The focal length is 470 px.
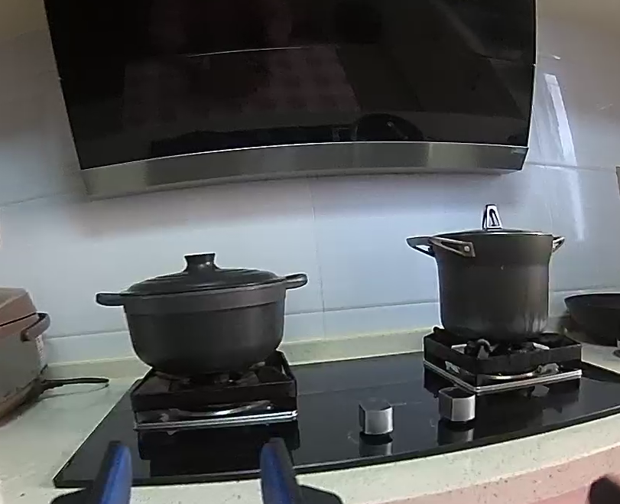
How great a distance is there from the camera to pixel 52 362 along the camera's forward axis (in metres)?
0.875

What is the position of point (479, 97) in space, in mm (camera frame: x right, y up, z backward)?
(350, 315, -875)

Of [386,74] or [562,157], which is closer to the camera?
[386,74]

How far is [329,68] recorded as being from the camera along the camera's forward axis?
31.60 inches

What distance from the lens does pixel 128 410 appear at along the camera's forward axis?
24.76 inches

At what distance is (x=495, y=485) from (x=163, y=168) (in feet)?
2.389

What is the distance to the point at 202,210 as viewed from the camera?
3.083ft

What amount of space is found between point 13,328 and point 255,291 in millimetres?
412

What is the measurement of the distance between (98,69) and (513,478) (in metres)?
0.823

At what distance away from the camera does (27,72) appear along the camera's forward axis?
0.884 meters

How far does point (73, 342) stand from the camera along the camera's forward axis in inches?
34.83

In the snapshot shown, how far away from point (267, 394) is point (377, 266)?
48.3 cm

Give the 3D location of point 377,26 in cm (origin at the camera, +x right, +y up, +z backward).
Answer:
(13.9, 40.5, -77.9)

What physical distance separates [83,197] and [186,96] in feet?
1.067

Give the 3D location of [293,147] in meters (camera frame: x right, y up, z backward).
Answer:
(-0.024, 0.193, -0.862)

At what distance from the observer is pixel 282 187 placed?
96.8cm

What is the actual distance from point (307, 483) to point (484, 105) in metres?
0.791

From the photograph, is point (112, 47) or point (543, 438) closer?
point (543, 438)

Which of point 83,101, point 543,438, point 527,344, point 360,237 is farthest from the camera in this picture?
point 360,237

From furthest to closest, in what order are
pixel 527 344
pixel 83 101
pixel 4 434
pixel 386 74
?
pixel 386 74 > pixel 83 101 > pixel 527 344 > pixel 4 434

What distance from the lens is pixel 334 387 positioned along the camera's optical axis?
70.9cm

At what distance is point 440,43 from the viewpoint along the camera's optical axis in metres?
0.811

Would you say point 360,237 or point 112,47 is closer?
point 112,47
